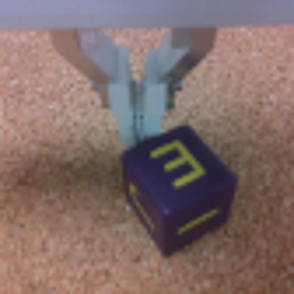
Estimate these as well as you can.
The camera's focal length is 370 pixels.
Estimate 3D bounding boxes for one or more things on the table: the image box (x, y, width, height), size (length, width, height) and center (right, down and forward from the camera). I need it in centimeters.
1. purple letter cube: [122, 126, 116, 130]; [3.6, 3.4, 3.7]; [1.2, 2.0, 16.0] cm

